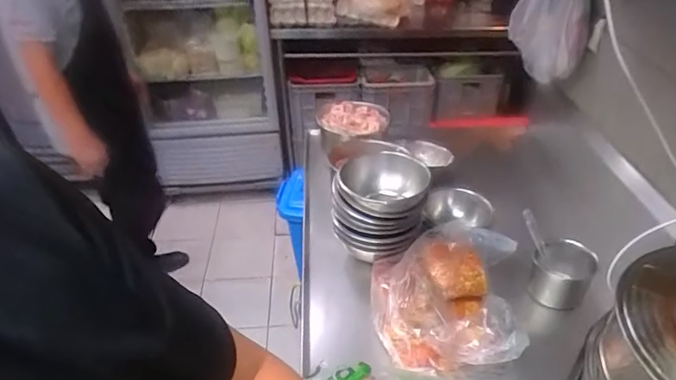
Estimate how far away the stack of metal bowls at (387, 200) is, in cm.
95.2
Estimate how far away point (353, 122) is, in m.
1.265
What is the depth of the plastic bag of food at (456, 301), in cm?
84.8
